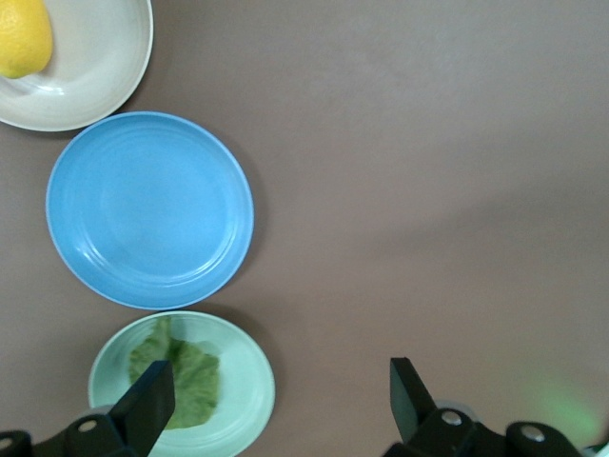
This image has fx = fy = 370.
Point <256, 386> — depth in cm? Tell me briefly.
Seen from the camera, point <256, 386> lies at a depth of 42.2 centimeters.

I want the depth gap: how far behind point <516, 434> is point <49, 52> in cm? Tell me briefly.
The difference in camera distance, point <49, 52> minus point <516, 434>, is 23.0 centimeters.

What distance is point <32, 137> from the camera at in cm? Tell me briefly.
Looking through the camera, point <32, 137> is about 35.8 centimeters away.

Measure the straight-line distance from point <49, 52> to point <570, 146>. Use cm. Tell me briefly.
Point <570, 146> lies at a distance from point <49, 52> of about 53.8 centimeters.

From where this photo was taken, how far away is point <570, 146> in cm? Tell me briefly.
The distance between the lens and point <570, 146> is 41.2 centimeters.

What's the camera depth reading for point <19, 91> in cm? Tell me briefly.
Looking through the camera, point <19, 91> is about 33.7 centimeters away.

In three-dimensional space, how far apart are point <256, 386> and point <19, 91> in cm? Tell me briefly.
The vector from point <256, 386> to point <19, 91> has a length of 38.0 centimeters.

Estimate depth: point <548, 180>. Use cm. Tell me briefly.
The camera is separated from point <548, 180> by 41.8 centimeters.

